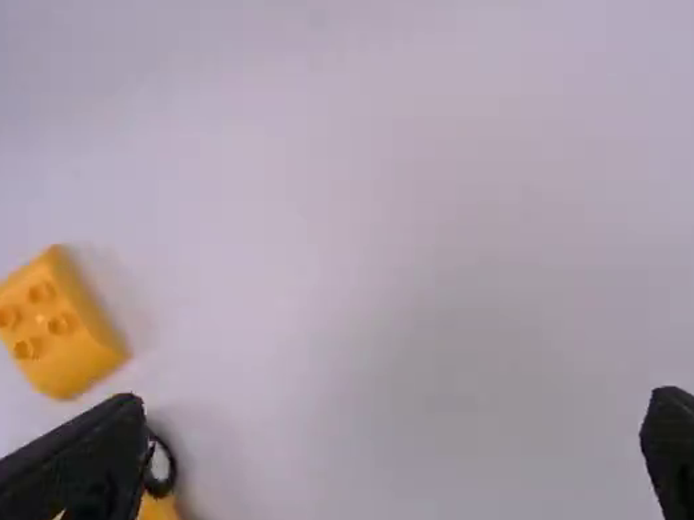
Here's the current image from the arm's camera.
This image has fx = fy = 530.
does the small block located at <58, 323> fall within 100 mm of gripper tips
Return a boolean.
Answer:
false
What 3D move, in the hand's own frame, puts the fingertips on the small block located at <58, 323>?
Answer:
141 mm to the left, 57 mm down and 106 mm forward
